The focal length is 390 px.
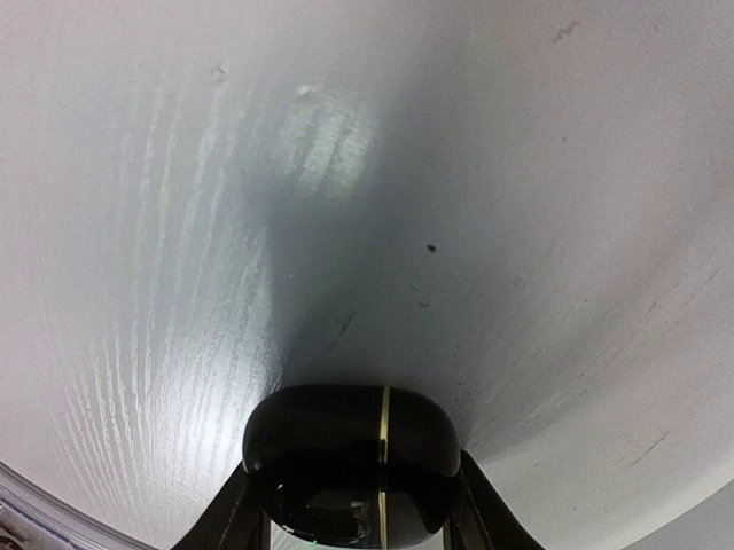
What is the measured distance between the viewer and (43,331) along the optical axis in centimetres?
8.6

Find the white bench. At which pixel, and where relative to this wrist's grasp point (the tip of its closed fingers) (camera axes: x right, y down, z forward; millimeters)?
[172,228], offset (-33, -61, -28)

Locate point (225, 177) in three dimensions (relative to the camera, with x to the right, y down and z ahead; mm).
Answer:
(-21, -16, 59)

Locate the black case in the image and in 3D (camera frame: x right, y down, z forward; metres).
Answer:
(353, 458), at (-0.001, 0.035, 0.069)

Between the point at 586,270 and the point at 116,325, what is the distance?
10.0cm

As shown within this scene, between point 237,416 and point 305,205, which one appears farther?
point 237,416

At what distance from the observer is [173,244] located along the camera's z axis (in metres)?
0.067

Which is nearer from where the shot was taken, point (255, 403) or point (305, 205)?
point (305, 205)

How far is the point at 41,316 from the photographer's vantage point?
83 millimetres

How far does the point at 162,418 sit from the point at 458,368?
3.27 inches

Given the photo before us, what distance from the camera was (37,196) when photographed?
0.063 m

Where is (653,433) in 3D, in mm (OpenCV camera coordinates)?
(88, 47, 89)

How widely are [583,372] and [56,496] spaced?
12.19 inches

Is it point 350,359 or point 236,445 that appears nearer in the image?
point 350,359

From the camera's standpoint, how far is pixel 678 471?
0.103m

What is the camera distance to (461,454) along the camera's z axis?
0.280 feet

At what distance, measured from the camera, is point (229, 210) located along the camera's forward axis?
62 millimetres

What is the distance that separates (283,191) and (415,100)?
24 millimetres

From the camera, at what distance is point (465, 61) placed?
0.047m
